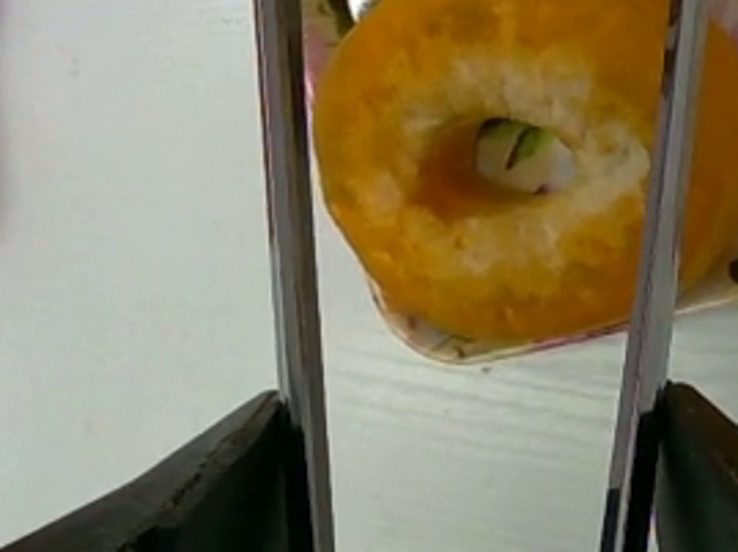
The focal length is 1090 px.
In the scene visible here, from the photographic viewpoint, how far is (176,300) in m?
0.322

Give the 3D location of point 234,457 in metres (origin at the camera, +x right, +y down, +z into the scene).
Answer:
(-0.014, 0.019, 0.119)

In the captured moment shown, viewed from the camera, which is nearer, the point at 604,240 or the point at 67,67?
the point at 604,240

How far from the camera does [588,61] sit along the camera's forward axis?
204 millimetres

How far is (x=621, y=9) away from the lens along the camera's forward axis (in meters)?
0.201

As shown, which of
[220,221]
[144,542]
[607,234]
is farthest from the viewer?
[220,221]

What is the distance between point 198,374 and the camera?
1.061ft

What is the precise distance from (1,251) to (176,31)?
0.327 ft

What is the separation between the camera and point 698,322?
242 millimetres

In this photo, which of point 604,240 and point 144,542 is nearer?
point 144,542

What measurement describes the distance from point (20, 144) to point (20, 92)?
0.052 ft

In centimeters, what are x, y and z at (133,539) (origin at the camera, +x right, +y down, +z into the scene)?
(-2.0, 2.2, 9.5)

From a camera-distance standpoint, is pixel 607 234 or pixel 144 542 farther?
pixel 607 234

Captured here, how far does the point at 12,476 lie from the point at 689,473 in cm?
29.9

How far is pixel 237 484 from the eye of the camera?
11.9 centimetres

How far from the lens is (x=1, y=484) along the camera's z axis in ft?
1.235

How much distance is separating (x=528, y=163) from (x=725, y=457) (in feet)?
0.494

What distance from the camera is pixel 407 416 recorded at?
0.946 ft

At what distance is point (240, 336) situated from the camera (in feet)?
1.026

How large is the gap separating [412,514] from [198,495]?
19.4 cm

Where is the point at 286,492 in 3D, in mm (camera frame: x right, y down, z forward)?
(-10, 28, 142)

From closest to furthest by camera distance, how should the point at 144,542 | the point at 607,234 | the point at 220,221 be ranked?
the point at 144,542, the point at 607,234, the point at 220,221

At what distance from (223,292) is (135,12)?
0.081 m
